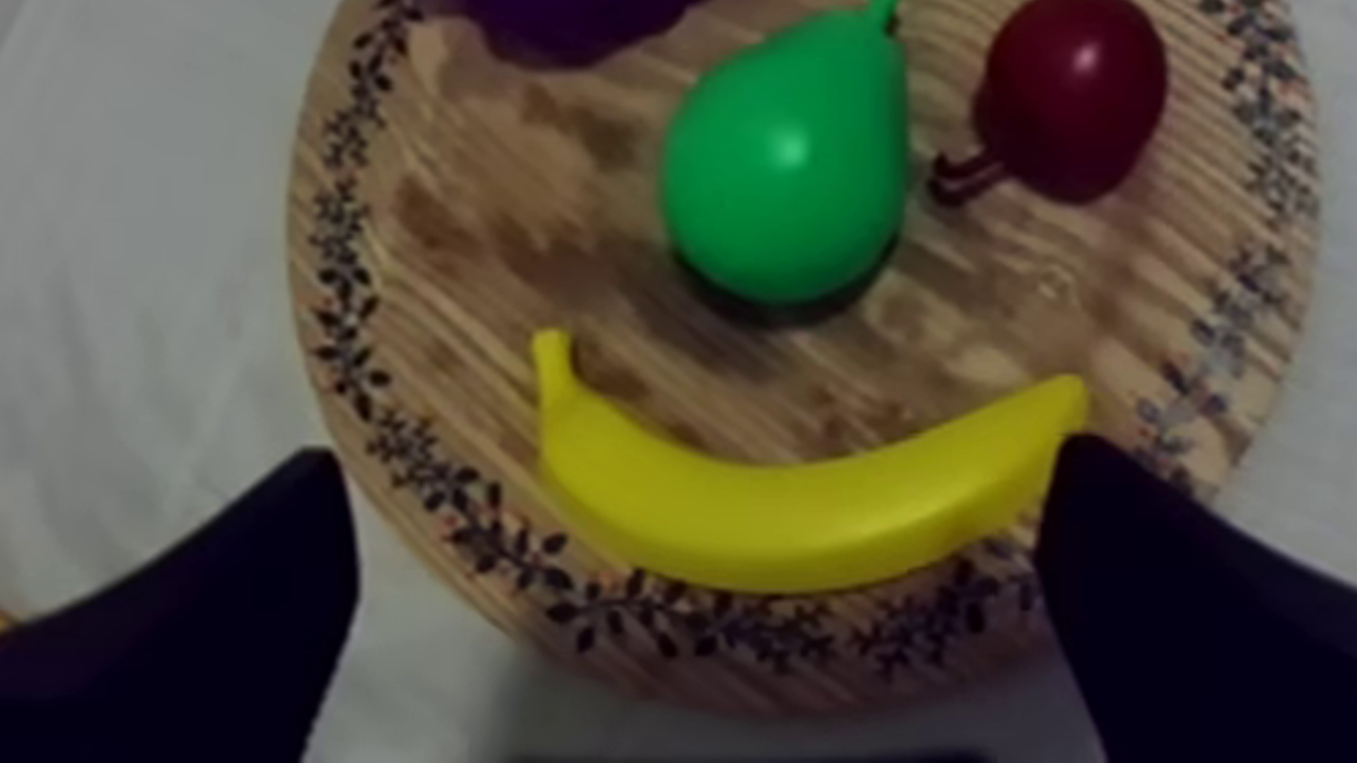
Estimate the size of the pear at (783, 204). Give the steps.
Real span ≈ 7.0 cm
Edge pixels: (783, 31), (783, 303)
Span in pixels = 303 − 31 = 272 px
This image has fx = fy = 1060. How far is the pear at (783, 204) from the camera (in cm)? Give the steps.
Distance from the camera = focal length × real span ÷ span in pixels = 1060 × 7.0 ÷ 272 = 27.3 cm
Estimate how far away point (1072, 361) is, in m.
0.280
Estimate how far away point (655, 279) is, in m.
0.321
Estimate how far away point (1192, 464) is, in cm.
26.0
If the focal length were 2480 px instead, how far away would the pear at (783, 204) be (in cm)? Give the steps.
Distance from the camera = focal length × real span ÷ span in pixels = 2480 × 7.0 ÷ 272 = 63.8 cm
